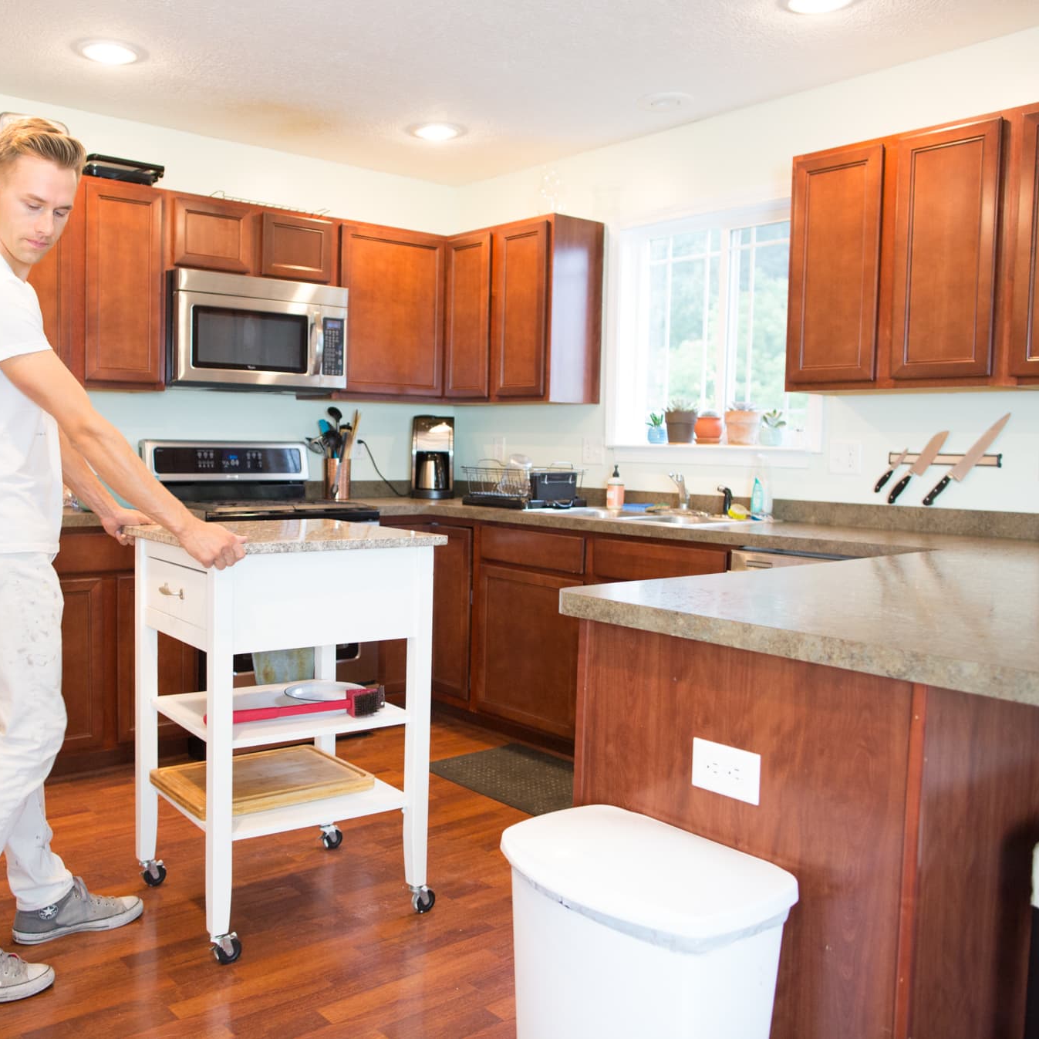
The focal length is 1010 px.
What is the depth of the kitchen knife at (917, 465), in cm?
324.4
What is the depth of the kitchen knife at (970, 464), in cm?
312.9
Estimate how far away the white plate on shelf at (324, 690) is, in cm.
245.9
